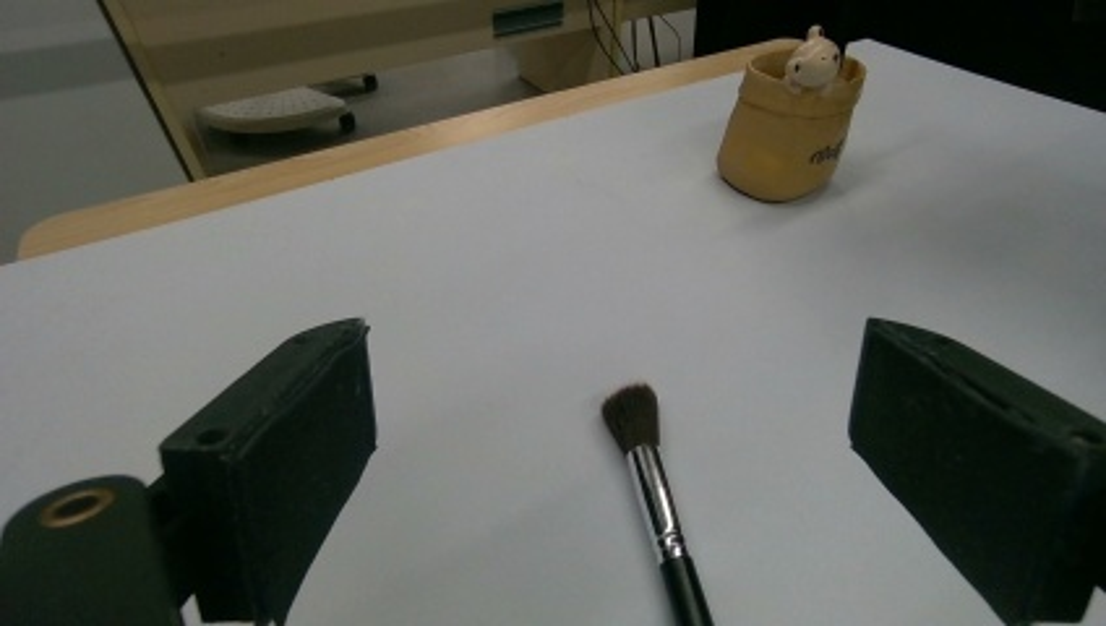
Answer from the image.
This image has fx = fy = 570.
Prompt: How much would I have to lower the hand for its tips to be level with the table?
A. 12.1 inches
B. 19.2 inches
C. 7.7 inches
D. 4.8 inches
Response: D.

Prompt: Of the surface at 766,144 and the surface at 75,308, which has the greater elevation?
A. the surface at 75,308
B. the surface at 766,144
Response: B.

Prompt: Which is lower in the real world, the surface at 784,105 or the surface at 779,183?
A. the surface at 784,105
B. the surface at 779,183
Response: B.

